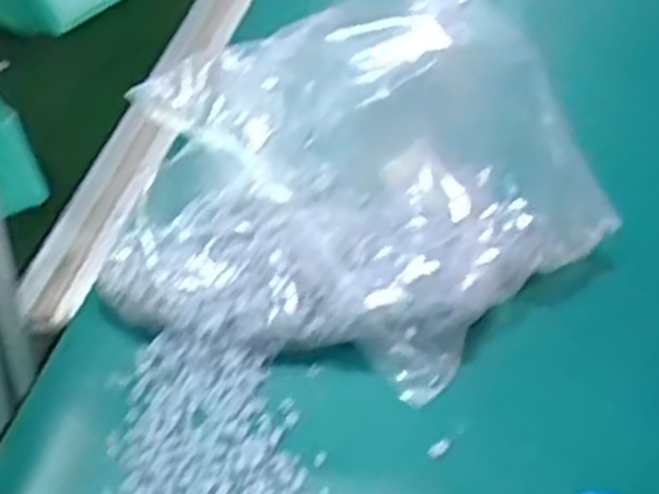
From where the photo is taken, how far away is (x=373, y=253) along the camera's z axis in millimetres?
480

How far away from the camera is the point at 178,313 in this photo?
1.521ft

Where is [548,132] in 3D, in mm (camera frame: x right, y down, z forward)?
(107, -56, 493)

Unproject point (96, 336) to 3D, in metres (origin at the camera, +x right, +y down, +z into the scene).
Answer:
(-0.109, 0.042, 0.466)

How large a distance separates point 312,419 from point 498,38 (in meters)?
0.206

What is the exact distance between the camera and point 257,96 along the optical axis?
1.643 feet

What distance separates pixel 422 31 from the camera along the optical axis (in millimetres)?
481

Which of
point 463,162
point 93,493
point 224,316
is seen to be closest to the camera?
point 93,493

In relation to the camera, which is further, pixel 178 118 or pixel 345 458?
pixel 178 118

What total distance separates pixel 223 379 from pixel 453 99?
0.584 feet

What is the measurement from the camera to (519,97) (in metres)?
0.490

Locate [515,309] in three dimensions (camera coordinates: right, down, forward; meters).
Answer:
(0.091, 0.031, 0.496)

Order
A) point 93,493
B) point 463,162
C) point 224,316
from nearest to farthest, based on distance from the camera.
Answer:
point 93,493 < point 224,316 < point 463,162

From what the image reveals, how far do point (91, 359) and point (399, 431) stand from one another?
0.143m

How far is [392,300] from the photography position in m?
0.466

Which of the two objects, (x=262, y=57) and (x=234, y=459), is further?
(x=262, y=57)

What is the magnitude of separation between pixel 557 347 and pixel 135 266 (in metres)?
0.207

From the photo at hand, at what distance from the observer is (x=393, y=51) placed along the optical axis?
19.14 inches

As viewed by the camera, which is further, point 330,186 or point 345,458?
point 330,186

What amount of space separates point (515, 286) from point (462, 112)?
92mm

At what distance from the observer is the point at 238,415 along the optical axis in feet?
1.446

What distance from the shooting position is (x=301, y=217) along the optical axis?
461 mm

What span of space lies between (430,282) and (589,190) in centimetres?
10.5
